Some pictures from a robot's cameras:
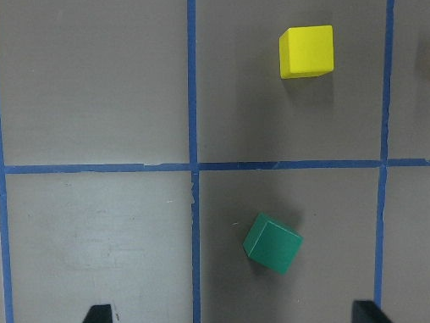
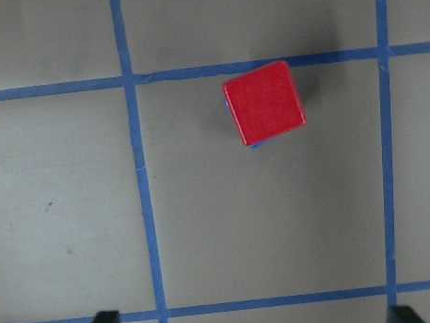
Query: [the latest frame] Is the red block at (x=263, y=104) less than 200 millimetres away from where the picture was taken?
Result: no
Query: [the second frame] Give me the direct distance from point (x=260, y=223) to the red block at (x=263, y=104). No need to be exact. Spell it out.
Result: one hundred twelve millimetres
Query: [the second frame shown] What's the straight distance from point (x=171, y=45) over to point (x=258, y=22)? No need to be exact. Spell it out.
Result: seventy millimetres
